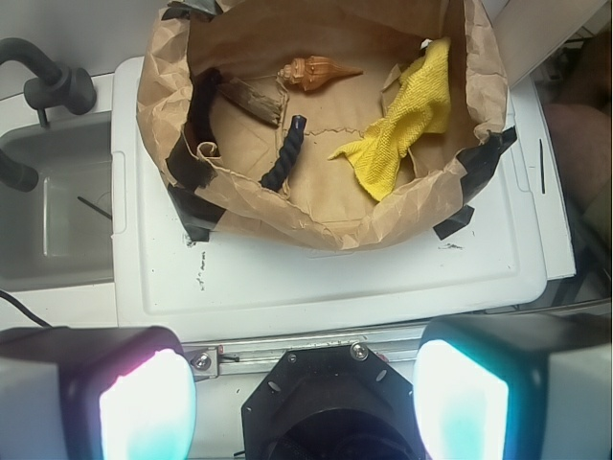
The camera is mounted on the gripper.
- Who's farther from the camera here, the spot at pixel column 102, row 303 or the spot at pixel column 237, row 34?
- It would be the spot at pixel column 102, row 303.
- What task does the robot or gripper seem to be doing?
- Handling items in a paper bag
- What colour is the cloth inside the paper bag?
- Yellow
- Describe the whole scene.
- An open brown paper bag with black tape on its edges sits on a white surface, holding a yellow cloth, a spiral shell-like object and a few dark items. A grey sink with a dark faucet is on the left. Parts of the gripper, with bright glowing areas, show along the bottom.
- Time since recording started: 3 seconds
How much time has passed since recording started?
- 3 seconds have passed since recording started.
